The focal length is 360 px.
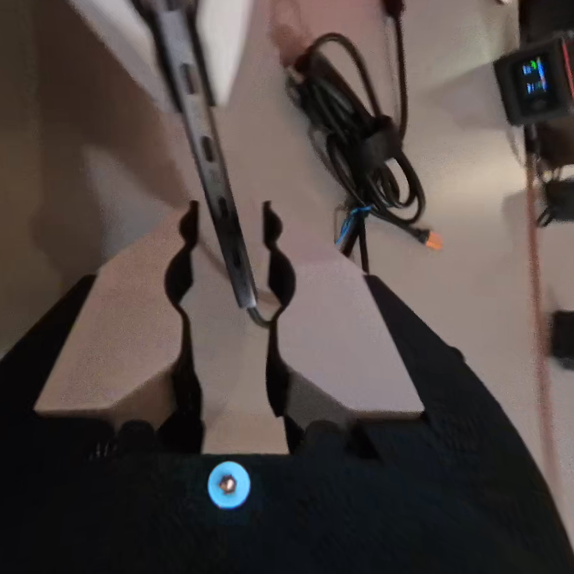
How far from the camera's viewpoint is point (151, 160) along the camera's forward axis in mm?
156

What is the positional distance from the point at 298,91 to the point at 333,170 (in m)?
0.055

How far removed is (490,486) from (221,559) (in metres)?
0.041

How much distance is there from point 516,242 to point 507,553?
419 millimetres

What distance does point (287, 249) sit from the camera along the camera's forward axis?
106 mm

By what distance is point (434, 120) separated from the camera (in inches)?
12.27

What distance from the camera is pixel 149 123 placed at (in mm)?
154

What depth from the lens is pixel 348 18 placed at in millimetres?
239

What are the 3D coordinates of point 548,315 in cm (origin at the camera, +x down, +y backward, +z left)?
(2.3, -45.8, -28.3)

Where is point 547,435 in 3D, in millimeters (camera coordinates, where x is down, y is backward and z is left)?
(144, -443, -260)

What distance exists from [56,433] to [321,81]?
0.674 feet

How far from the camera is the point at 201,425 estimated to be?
182mm

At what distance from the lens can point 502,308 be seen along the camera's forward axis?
388 mm

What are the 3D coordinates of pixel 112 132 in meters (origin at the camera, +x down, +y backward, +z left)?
(-0.070, -0.143, 0.079)

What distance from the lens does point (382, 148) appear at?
21.8 centimetres

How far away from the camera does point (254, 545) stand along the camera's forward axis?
0.050 meters
